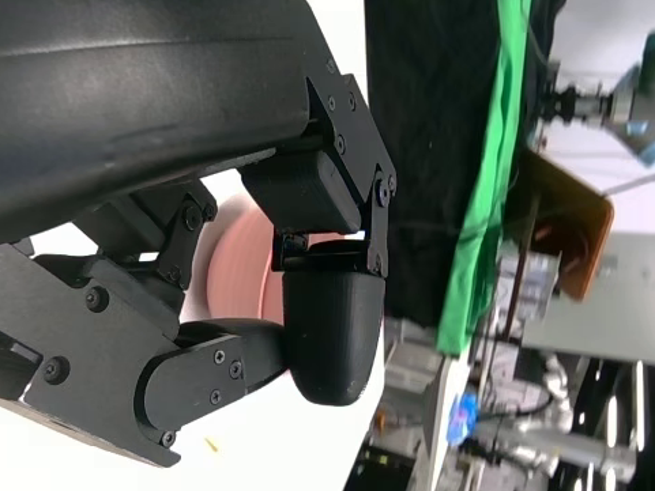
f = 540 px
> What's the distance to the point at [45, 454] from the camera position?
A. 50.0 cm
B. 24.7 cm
B.
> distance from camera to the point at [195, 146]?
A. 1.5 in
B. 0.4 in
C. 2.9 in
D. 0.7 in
C.
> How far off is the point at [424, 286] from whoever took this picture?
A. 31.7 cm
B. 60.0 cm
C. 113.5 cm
C.
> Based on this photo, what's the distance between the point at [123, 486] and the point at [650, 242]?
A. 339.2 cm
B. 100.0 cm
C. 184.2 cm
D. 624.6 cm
C.
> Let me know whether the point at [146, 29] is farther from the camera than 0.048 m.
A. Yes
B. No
A.
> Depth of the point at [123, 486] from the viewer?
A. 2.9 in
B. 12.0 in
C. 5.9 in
B.
